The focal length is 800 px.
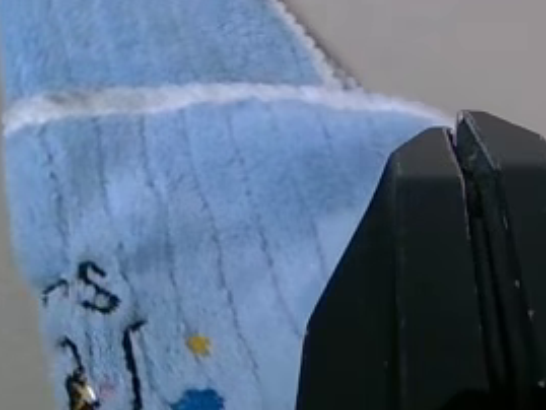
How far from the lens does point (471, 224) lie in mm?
72

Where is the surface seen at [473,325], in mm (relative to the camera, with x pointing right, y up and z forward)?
(16, -9, 63)

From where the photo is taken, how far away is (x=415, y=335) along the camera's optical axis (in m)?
0.06

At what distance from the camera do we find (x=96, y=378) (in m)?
0.16

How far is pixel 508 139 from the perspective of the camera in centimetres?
8.0

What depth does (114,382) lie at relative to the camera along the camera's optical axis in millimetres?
159

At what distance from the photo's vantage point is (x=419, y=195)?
7.4 centimetres

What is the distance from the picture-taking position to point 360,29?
0.29 meters

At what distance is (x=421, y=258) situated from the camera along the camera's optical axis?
0.07 m

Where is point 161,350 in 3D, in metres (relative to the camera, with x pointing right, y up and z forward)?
(-0.020, -0.027, 0.158)

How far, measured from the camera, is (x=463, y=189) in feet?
0.24

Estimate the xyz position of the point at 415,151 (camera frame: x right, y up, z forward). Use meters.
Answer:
(0.015, 0.006, 0.082)

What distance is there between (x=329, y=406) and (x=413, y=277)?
0.041 ft
